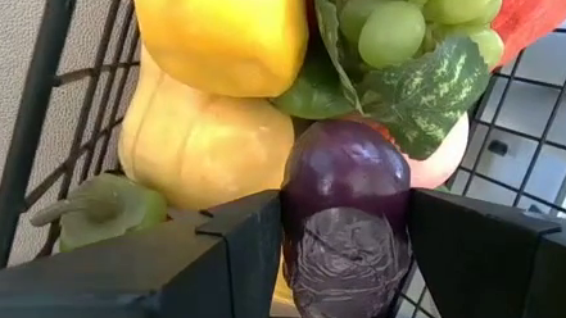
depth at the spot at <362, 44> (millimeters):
118
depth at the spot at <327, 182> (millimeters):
99
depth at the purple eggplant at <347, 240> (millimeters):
98
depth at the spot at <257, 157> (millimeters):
154
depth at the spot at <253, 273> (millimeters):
69
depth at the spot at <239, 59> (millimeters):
115
